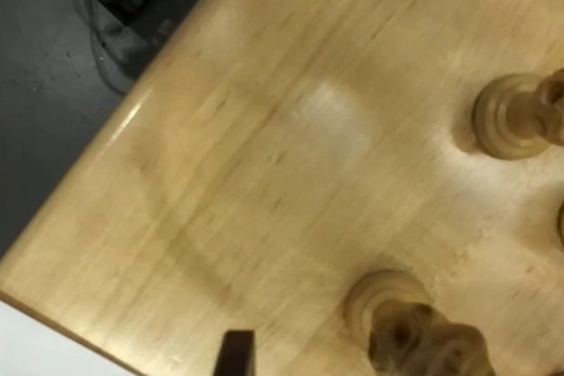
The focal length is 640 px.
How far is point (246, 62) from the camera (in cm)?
21.1
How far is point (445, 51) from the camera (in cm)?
21.2
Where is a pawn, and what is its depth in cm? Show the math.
Position in the image: (536, 112)
Endpoints: (548, 76), (558, 145)
Span in the image = √((558 − 548)² + (145 − 76)²) = 70 px
Actual span ≈ 1.9 cm
Depth = focal length × actual span / span in the image = 640 × 1.9 / 70 = 17.4 cm
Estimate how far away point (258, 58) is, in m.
0.211
